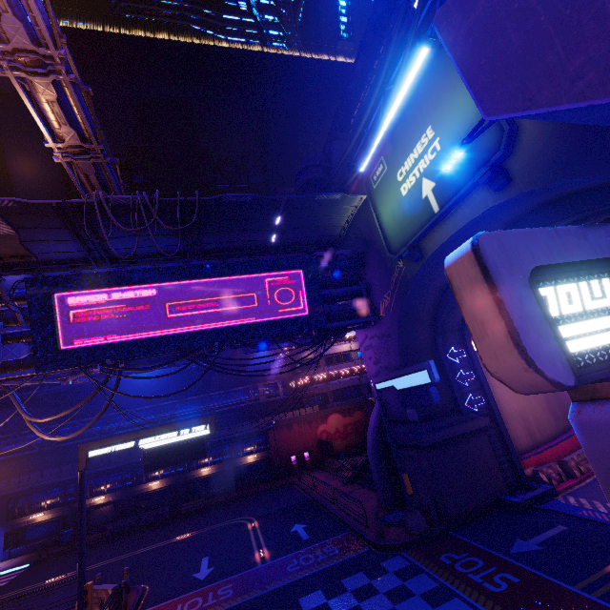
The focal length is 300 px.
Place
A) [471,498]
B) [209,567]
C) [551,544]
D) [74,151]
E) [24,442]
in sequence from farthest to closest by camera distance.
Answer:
[24,442]
[74,151]
[209,567]
[471,498]
[551,544]

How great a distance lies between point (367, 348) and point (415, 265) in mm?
7834

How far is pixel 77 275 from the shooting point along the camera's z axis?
14414 millimetres

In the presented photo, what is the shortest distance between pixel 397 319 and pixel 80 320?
53.0ft

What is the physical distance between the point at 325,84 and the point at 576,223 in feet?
245

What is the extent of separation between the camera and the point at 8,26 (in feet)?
41.0

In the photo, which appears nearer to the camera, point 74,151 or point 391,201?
point 391,201

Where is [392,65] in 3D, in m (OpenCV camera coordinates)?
(10.65, -29.28, 37.25)

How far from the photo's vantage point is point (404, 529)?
15016 millimetres

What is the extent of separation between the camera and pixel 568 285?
1765mm

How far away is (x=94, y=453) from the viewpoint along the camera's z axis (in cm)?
1240

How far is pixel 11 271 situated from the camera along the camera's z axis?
1381 centimetres

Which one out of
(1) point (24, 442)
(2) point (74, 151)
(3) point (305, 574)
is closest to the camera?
(3) point (305, 574)

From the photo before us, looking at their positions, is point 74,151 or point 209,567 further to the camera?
point 74,151

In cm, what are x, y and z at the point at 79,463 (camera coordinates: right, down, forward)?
(-896, 631, 1212)

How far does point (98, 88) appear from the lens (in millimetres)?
57875

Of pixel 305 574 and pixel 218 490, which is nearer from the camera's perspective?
pixel 305 574

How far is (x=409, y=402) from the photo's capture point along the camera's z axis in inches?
541

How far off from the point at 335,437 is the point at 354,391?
21.8 ft

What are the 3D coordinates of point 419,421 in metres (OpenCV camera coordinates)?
(6.28, 6.39, 16.69)

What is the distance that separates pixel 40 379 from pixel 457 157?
2061cm

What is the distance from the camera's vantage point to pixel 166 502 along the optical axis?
1248 inches

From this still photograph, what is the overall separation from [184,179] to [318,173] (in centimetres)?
5573
